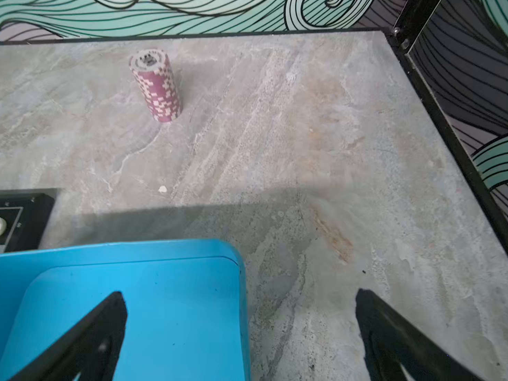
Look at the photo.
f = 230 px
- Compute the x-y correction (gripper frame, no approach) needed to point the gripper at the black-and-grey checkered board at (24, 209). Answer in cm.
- 19.7 centimetres left, 3.9 centimetres down.
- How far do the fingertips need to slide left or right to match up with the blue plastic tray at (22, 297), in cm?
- 17.6 centimetres left.
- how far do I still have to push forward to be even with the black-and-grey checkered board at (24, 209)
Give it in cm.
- 11.8 centimetres.
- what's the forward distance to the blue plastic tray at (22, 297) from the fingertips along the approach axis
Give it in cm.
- 6.6 centimetres.
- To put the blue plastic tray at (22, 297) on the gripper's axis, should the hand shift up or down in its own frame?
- Down.
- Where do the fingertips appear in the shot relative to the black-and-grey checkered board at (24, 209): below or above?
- Below.
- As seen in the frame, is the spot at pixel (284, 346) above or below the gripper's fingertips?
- Below.
